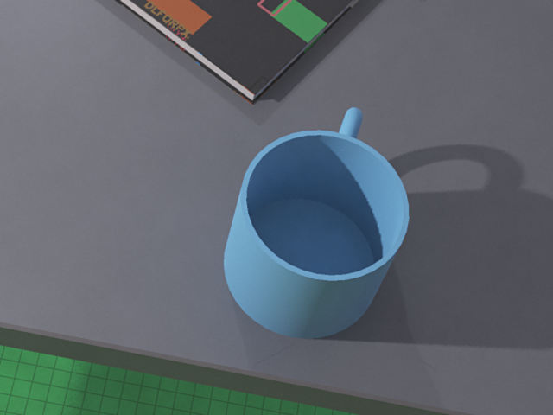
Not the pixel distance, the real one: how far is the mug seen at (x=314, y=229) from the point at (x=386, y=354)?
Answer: 84 millimetres
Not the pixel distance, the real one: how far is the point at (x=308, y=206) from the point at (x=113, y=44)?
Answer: 160 millimetres
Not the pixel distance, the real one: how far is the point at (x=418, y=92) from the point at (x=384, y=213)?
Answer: 126 millimetres
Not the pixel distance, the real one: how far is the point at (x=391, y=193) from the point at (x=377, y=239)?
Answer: 46 millimetres
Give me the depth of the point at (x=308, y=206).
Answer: 783 millimetres
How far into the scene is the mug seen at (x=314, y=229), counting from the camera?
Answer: 776 millimetres
